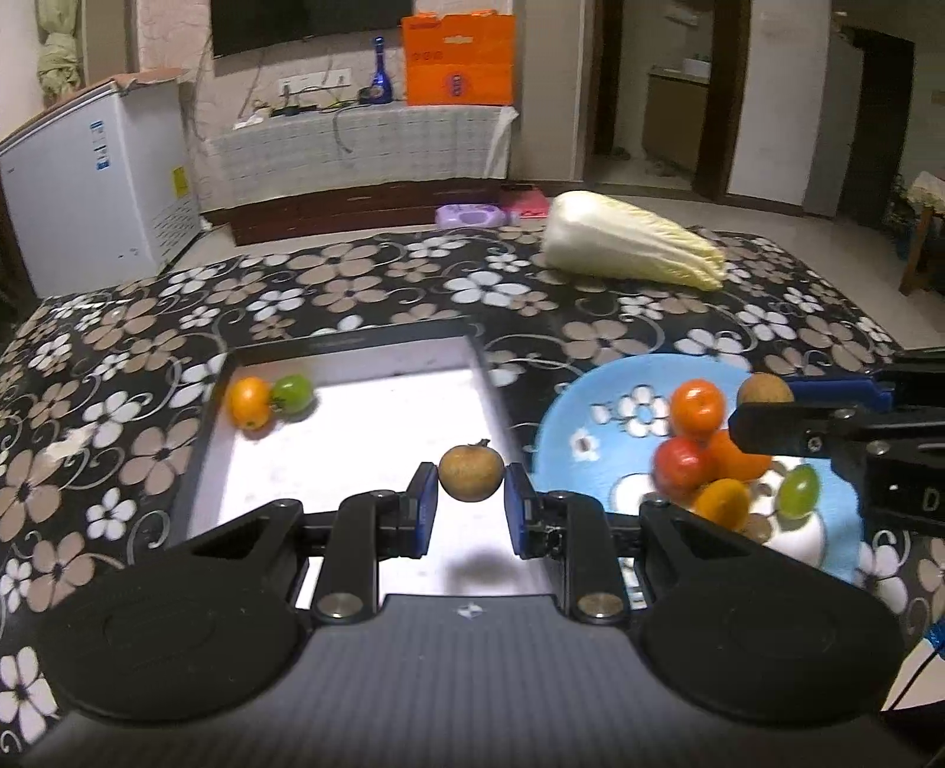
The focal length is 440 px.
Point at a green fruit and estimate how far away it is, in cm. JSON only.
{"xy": [293, 393], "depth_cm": 27.5}
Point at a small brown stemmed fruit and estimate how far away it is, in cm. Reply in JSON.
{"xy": [470, 472], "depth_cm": 15.1}
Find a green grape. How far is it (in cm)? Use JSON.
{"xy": [799, 489], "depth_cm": 19.8}
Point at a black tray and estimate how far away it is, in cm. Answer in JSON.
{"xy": [205, 426], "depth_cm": 22.7}
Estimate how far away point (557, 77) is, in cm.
175.2
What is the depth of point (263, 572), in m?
0.06
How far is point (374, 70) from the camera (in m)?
1.63
